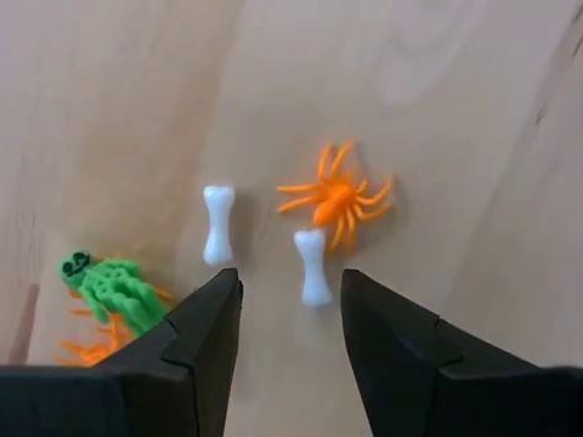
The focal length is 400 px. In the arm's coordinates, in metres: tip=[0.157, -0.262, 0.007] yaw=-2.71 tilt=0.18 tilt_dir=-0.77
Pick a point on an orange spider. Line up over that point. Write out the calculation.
Orange spider: pixel (338, 198)
Where the gripper would land: (294, 272)
Offset right in the image ≈ 0.013 m
Offset up in the image ≈ 0.024 m
Image right, in the arm's axes = (cos(yaw), sin(yaw)) = (cos(-2.71), sin(-2.71)) = (-0.908, -0.418)
Image up, in the arm's axes = (-sin(yaw), cos(yaw)) = (0.418, -0.908)
Move = offset right * image right + offset up * image up = 0.013 * (-0.908, -0.418) + 0.024 * (0.418, -0.908) = (-0.002, -0.027) m
Target = tip + move = (0.157, -0.262) + (-0.002, -0.027) = (0.155, -0.289) m
Distance to move = sqrt((-0.002)^2 + (-0.027)^2) = 0.027 m
Lined up already (within 0.02 m)? 0.027 >= 0.02, so no
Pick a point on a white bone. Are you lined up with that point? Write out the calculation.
White bone: pixel (220, 194)
Where the gripper would land: (294, 272)
Offset right in the image ≈ -0.023 m
Offset up in the image ≈ 0.025 m
Image right, in the arm's axes = (cos(yaw), sin(yaw)) = (cos(-2.71), sin(-2.71)) = (-0.908, -0.418)
Image up, in the arm's axes = (-sin(yaw), cos(yaw)) = (0.418, -0.908)
Move = offset right * image right + offset up * image up = -0.023 * (-0.908, -0.418) + 0.025 * (0.418, -0.908) = (0.031, -0.013) m
Target = tip + move = (0.157, -0.262) + (0.031, -0.013) = (0.188, -0.275) m
Distance to move = sqrt(0.031^2 + (-0.013)^2) = 0.034 m
Lined up (within 0.02 m)? 0.034 >= 0.02, so no
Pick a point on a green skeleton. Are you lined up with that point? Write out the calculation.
Green skeleton: pixel (114, 291)
Where the gripper would land: (294, 272)
Offset right in the image ≈ -0.054 m
Offset up in the image ≈ -0.004 m
Image right, in the arm's axes = (cos(yaw), sin(yaw)) = (cos(-2.71), sin(-2.71)) = (-0.908, -0.418)
Image up, in the arm's axes = (-sin(yaw), cos(yaw)) = (0.418, -0.908)
Move = offset right * image right + offset up * image up = -0.054 * (-0.908, -0.418) + (-0.004) * (0.418, -0.908) = (0.047, 0.026) m
Target = tip + move = (0.157, -0.262) + (0.047, 0.026) = (0.204, -0.236) m
Distance to move = sqrt(0.047^2 + 0.026^2) = 0.054 m
Lined up (within 0.02 m)? 0.054 >= 0.02, so no
